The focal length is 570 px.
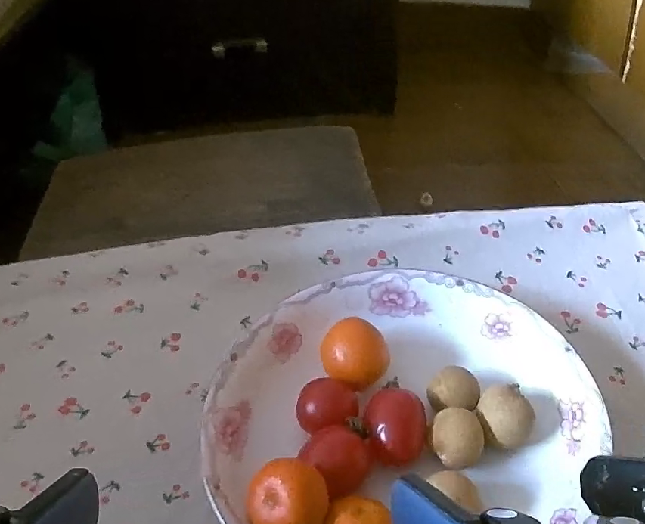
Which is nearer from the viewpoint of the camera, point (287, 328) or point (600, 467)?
point (600, 467)

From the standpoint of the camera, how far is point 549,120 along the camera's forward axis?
1087 mm

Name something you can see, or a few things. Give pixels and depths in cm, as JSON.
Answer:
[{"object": "cherry-print cloth", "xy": [23, 371], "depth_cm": 29.6}, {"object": "white flowered plate", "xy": [513, 309], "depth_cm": 28.3}, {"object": "brown mat", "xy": [197, 190], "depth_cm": 44.4}]

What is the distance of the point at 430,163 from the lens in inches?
37.25

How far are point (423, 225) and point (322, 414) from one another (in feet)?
0.56

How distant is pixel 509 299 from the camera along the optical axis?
28.5 cm

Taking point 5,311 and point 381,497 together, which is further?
point 5,311

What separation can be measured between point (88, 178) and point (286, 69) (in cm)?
58.7

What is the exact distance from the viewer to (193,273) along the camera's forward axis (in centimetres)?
35.2

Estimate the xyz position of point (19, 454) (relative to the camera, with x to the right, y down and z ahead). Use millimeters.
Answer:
(-158, 98, 252)

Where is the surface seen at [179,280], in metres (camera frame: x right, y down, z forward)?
(-0.090, 0.011, 0.350)

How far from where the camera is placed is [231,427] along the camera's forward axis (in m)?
0.24

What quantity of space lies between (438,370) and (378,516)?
10.3 cm

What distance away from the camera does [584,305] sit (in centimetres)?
32.6

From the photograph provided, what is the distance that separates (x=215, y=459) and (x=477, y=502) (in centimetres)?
11.2

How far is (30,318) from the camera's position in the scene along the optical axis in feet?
1.08

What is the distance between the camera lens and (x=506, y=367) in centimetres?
28.0

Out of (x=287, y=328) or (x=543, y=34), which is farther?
(x=543, y=34)
